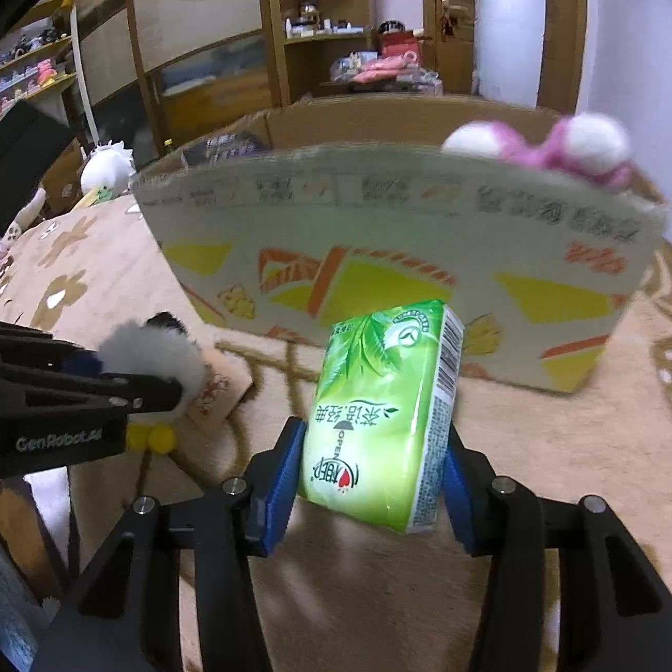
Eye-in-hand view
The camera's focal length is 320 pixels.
Query: First claim: the green tissue pack is closer to the camera than the small flat card seen at 219,382. Second claim: the small flat card seen at 219,382 is closer to the camera than the green tissue pack. Which should be accepted, the first claim or the second claim?
Result: The first claim.
Query: What sign is the small flat card seen at 219,382's horizontal offset from centre if rightward counts as positive, negative or positive?
Result: Negative.
Query: In 'the small flat card seen at 219,382 is ___ the camera than the green tissue pack', which phrase, farther from or closer to, would make the sentence wrong?
Result: Closer to.
Query: To push the green tissue pack toward the small flat card seen at 219,382, should I put my hand on the right or left side of the green tissue pack, as seen from the camera?
Result: Right.
